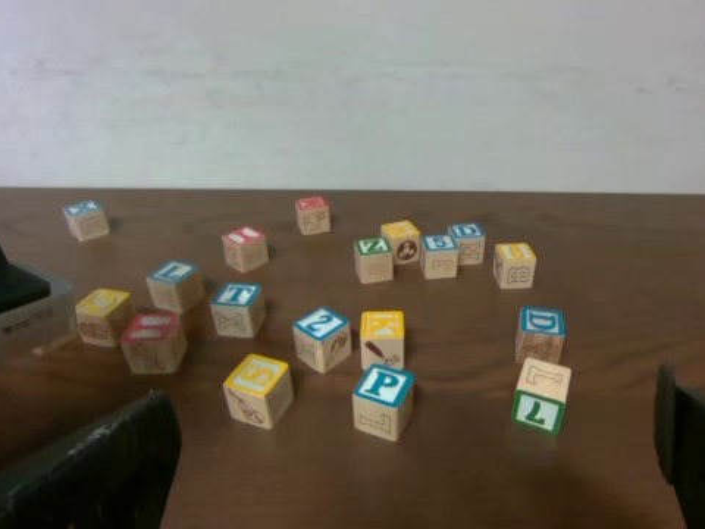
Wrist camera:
Operator: In the camera's view, which way, right or left, should the patterned cube at (320, 329) be pushed to move it toward the gripper?
Robot: right
Operator: From the camera's view, to which side is the gripper displaced from the patterned cube at (320, 329), right or left?
Robot: right
Operator: With the gripper at the image centre, which of its sides is more likely to bump the yellow-faced cube at (513, 263), right or left?
Robot: right
